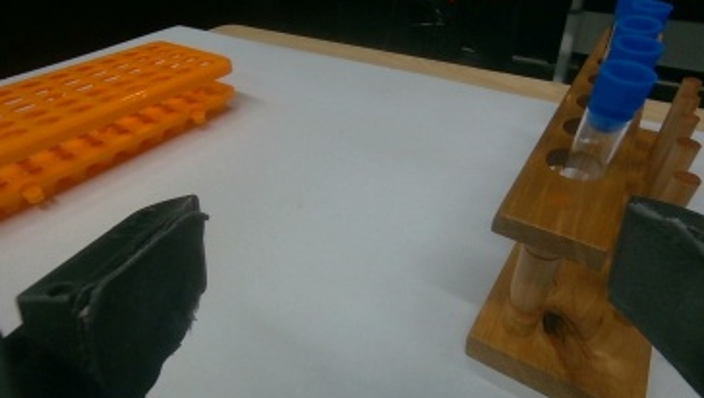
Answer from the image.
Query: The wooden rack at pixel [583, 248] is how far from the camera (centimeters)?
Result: 12.6 cm
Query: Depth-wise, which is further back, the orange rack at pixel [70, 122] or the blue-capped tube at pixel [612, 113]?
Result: the orange rack
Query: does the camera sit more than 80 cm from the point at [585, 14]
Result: yes
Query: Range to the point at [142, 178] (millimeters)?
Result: 323 mm
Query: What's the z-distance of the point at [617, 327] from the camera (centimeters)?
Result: 17.9 cm
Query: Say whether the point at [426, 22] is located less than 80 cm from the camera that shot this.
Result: no
